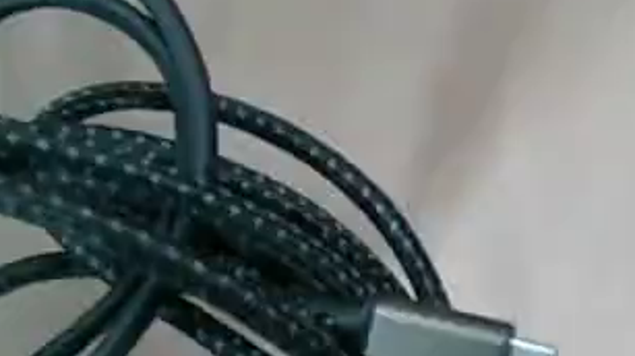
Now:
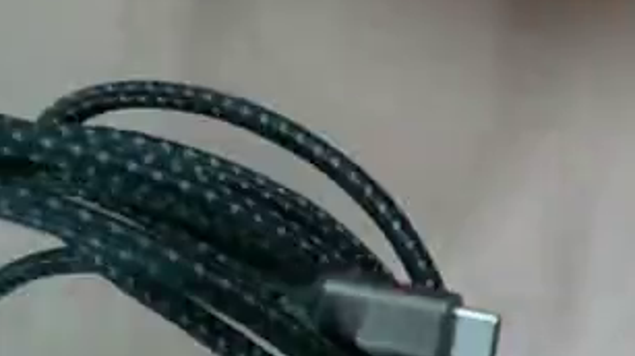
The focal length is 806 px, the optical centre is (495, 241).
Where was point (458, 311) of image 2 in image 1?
moved
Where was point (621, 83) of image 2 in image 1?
out of view
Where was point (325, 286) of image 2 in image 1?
moved
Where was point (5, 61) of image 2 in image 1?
out of view
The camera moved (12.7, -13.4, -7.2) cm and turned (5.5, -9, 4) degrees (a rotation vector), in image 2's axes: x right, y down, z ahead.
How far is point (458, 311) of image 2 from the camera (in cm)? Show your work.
Match in image 1: it moved, so can't triangulate
Estimated depth: about 13.0 cm
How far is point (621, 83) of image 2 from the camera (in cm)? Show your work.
Match in image 1: out of view, so can't triangulate
Estimated depth: about 28.7 cm
